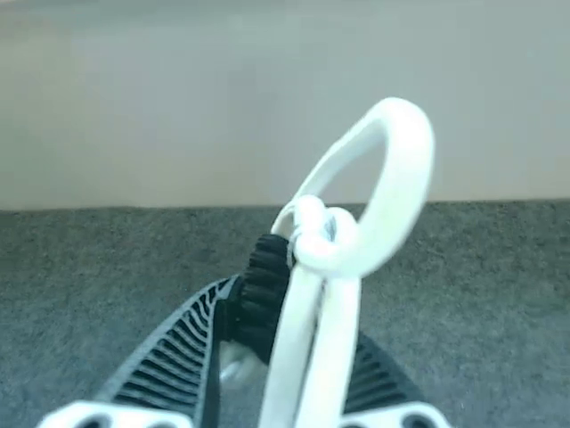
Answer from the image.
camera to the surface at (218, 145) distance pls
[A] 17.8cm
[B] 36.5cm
[B]
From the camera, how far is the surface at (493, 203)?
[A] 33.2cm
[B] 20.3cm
[A]
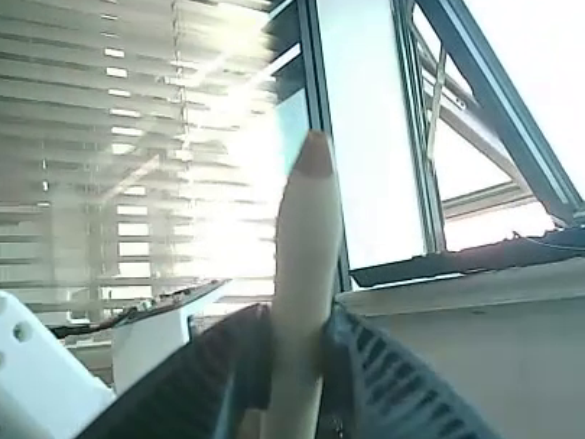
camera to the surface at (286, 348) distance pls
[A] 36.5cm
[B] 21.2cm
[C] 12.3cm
[C]
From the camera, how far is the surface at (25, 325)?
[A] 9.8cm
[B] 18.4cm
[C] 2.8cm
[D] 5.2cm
[B]
